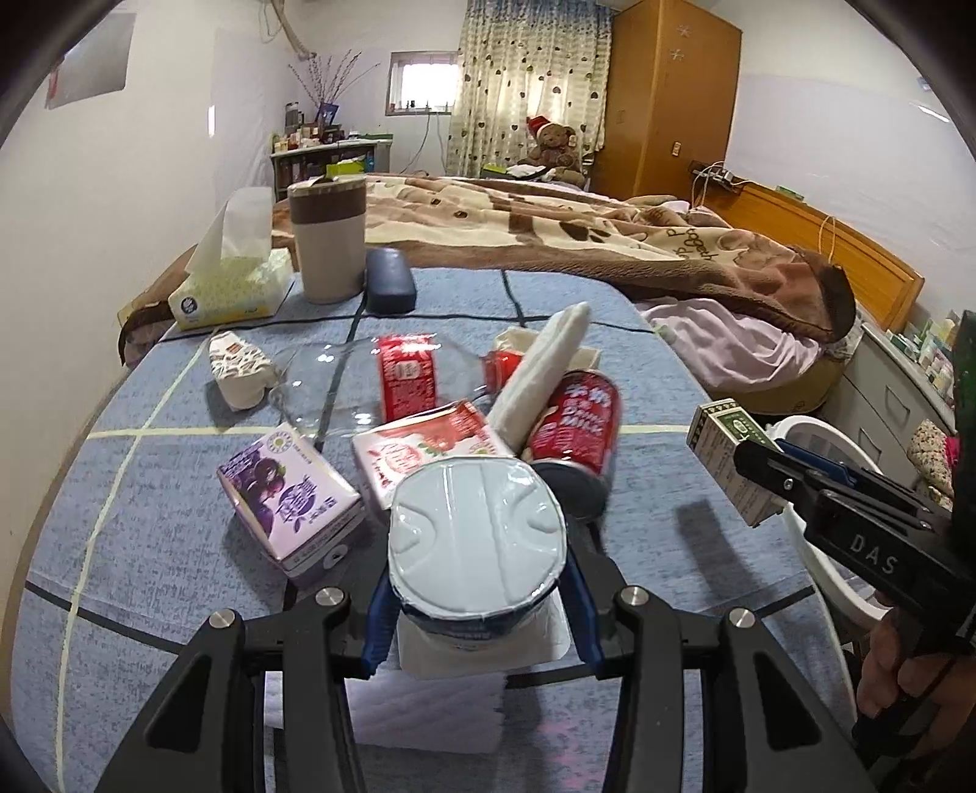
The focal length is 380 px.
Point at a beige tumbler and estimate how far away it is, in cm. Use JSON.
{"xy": [329, 243], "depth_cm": 32.2}
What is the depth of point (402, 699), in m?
0.124
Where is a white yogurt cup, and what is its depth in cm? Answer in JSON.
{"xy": [476, 537], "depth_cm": 8.8}
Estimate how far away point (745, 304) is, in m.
0.622
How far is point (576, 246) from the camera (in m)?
0.773
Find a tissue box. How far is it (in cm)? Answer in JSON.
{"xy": [232, 286], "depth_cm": 30.2}
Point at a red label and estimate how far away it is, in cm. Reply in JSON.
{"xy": [405, 379], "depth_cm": 19.9}
